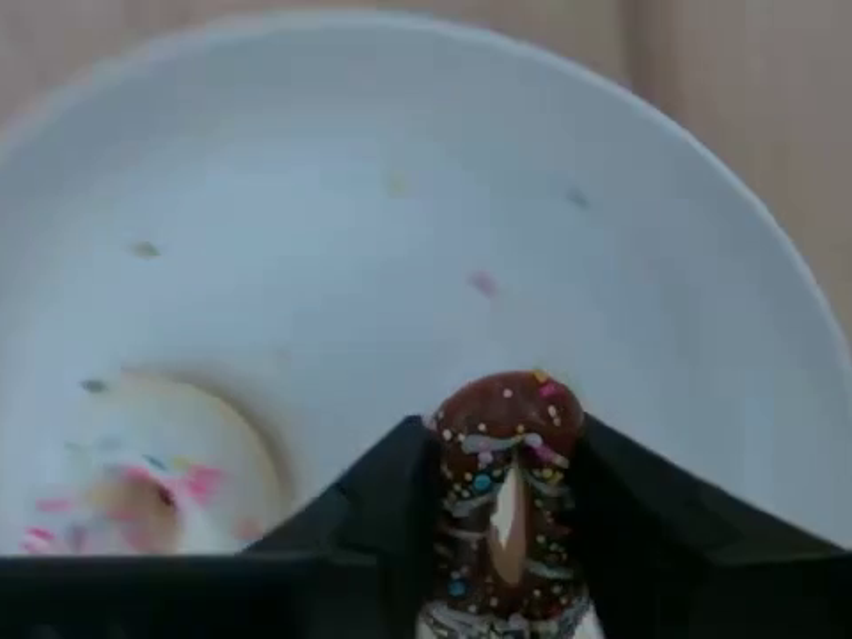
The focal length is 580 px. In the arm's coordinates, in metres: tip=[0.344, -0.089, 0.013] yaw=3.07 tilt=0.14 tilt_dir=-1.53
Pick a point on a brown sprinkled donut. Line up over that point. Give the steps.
Brown sprinkled donut: pixel (508, 442)
Going straight down, the gripper lands at: (490, 425)
Error right in the picture ≈ 0.002 m
Error up in the picture ≈ 0.006 m (measured parallel to the ground, though from here the point appears below the landing spot)
Picture right, in the arm's axes = (cos(yaw), sin(yaw)) = (cos(3.07), sin(3.07)) = (-0.997, 0.072)
Picture up, in the arm's axes = (-sin(yaw), cos(yaw)) = (-0.072, -0.997)
Move = error right × picture right + error up × picture up = 0.002 × (-0.997, 0.072) + 0.006 × (-0.072, -0.997) = (-0.002, -0.006) m
Goal = tip + move = (0.344, -0.089) + (-0.002, -0.006) = (0.342, -0.095) m
Length of the move = √((-0.002)² + (-0.006)²) = 0.006 m
Lined up before moving (within 0.02 m)? 0.006 < 0.02, so yes
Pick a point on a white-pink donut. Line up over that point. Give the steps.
White-pink donut: pixel (149, 471)
Going straight down, the gripper lands at: (490, 425)
Error right in the picture ≈ -0.068 m
Error up in the picture ≈ -0.012 m
Picture right, in the arm's axes = (cos(yaw), sin(yaw)) = (cos(3.07), sin(3.07)) = (-0.997, 0.072)
Picture up, in the arm's axes = (-sin(yaw), cos(yaw)) = (-0.072, -0.997)
Move = error right × picture right + error up × picture up = -0.068 × (-0.997, 0.072) + (-0.012) × (-0.072, -0.997) = (0.069, 0.007) m
Goal = tip + move = (0.344, -0.089) + (0.069, 0.007) = (0.413, -0.082) m
Length of the move = √(0.069² + 0.007²) = 0.069 m
Lined up before moving (within 0.02 m)? 0.069 ≥ 0.02, so no
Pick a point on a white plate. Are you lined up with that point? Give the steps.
White plate: pixel (717, 267)
Going straight down, the gripper lands at: (490, 425)
Error right in the picture ≈ 0.042 m
Error up in the picture ≈ 0.029 m
Picture right, in the arm's axes = (cos(yaw), sin(yaw)) = (cos(3.07), sin(3.07)) = (-0.997, 0.072)
Picture up, in the arm's axes = (-sin(yaw), cos(yaw)) = (-0.072, -0.997)
Move = error right × picture right + error up × picture up = 0.042 × (-0.997, 0.072) + 0.029 × (-0.072, -0.997) = (-0.044, -0.026) m
Goal = tip + move = (0.344, -0.089) + (-0.044, -0.026) = (0.300, -0.115) m
Length of the move = √((-0.044)² + (-0.026)²) = 0.051 m
Lined up (within 0.02 m)? 0.051 ≥ 0.02, so no
